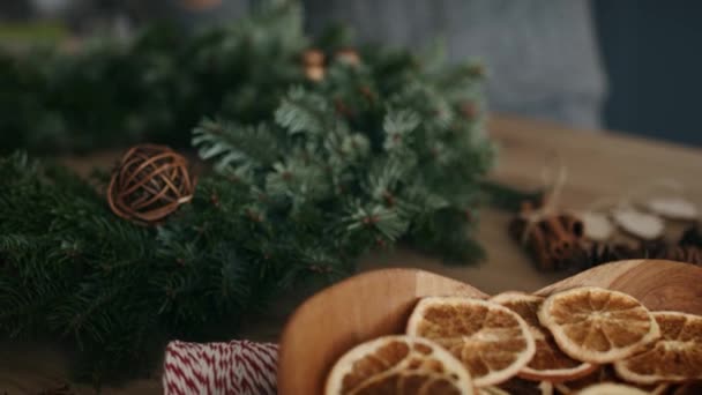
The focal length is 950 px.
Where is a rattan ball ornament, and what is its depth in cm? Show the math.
Position in the image: (149, 184)
Edge pixels: (110, 207), (187, 162)
Span in the image = √((187 - 110)² + (207 - 162)²) = 89 px
Actual span ≈ 5.7 cm
Distance = focal length · actual span / span in the image = 950 · 5.7 / 89 = 60.8 cm
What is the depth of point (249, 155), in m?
0.68
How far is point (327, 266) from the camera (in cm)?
60.1
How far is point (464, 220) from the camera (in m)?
0.70
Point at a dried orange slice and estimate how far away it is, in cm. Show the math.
Position in the image: (476, 335)
Edge pixels: (415, 307), (530, 359)
Span in the image = √((530 - 415)² + (359 - 307)²) = 126 px
Actual span ≈ 6.5 cm
Distance = focal length · actual span / span in the image = 950 · 6.5 / 126 = 49.0 cm
